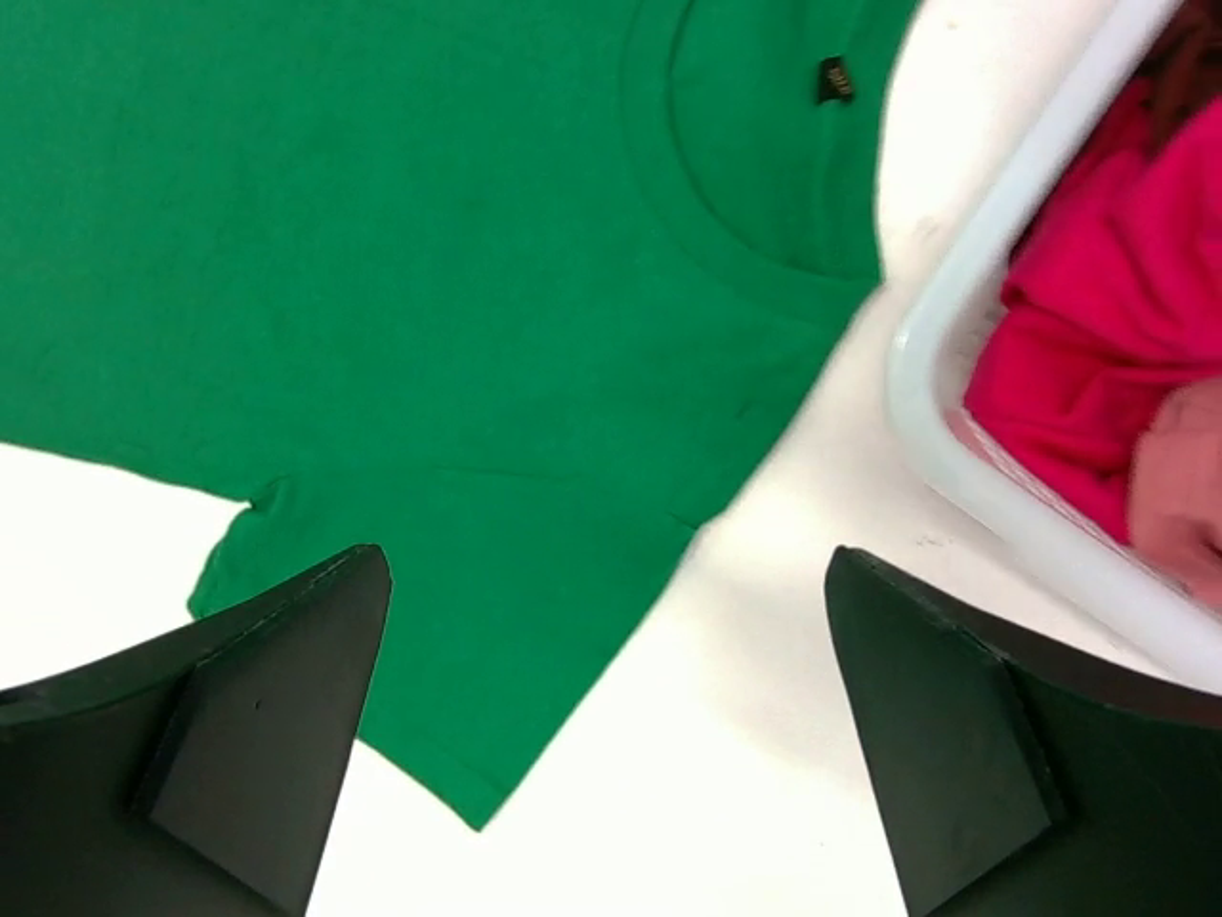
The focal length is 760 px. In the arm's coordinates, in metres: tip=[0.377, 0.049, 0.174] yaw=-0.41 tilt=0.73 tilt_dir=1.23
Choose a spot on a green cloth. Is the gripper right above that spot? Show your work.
Green cloth: pixel (464, 285)
Going straight down, the gripper lands at: (637, 454)
Gap right in the image ≈ -0.071 m
Gap up in the image ≈ 0.071 m
Image right, in the arm's axes = (cos(yaw), sin(yaw)) = (cos(-0.41), sin(-0.41)) = (0.917, -0.399)
Image up, in the arm's axes = (-sin(yaw), cos(yaw)) = (0.399, 0.917)
Move = gap right · image right + gap up · image up = -0.071 · (0.917, -0.399) + 0.071 · (0.399, 0.917) = (-0.037, 0.093) m
Goal = tip + move = (0.377, 0.049) + (-0.037, 0.093) = (0.340, 0.142) m
Distance to move = √((-0.037)² + 0.093²) = 0.100 m
Lined up (within 0.02 m)? 0.100 ≥ 0.02, so no
